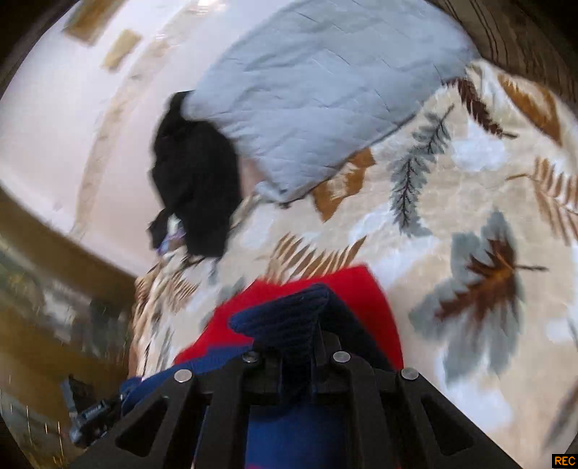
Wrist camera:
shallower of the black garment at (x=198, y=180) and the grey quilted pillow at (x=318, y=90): the grey quilted pillow
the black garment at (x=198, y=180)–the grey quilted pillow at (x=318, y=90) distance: 337 mm
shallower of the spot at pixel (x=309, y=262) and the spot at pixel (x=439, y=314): the spot at pixel (x=439, y=314)
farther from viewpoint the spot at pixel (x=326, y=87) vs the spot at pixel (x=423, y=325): the spot at pixel (x=326, y=87)
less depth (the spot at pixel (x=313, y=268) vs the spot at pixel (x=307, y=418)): the spot at pixel (x=307, y=418)
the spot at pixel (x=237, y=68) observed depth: 300 mm
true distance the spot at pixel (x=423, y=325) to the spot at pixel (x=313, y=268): 163 mm
